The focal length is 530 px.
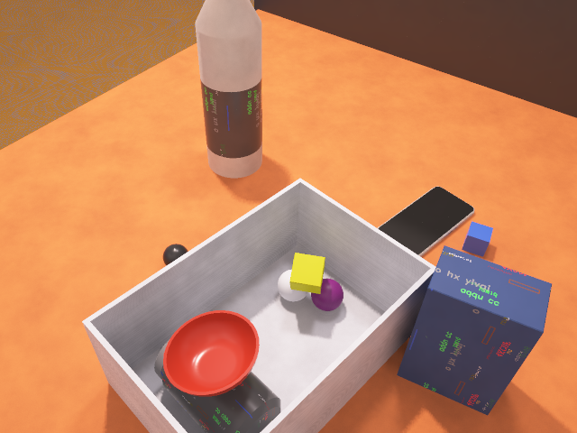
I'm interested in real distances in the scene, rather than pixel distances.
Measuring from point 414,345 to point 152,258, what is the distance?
0.361 meters

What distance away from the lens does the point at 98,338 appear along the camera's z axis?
1.589 feet

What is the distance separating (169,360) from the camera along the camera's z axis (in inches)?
19.55

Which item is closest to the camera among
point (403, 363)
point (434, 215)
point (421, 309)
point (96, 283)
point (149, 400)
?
point (149, 400)

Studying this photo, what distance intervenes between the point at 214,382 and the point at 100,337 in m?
0.113

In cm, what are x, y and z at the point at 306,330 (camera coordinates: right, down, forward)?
(2.1, 13.7, 63.4)

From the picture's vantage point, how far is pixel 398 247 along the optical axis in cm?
57.7

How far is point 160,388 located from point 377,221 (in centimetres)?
38.1

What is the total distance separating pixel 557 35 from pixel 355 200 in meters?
0.480

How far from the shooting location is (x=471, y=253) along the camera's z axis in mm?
735

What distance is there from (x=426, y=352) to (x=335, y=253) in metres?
0.176

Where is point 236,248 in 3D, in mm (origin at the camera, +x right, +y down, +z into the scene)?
(-61, 38, 620)

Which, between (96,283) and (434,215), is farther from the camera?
(434,215)

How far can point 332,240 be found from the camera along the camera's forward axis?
66.2 centimetres

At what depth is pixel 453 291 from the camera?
0.483 metres

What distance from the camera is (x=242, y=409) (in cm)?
48.8

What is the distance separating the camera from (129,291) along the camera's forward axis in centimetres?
52.3

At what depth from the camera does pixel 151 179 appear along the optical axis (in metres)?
0.822

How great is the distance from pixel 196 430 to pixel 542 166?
0.684m

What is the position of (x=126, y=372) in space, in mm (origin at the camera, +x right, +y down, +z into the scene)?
(-142, 137, 462)

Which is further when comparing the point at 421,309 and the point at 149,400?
the point at 421,309

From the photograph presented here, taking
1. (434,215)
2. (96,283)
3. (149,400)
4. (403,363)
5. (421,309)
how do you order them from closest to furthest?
(149,400) → (421,309) → (403,363) → (96,283) → (434,215)
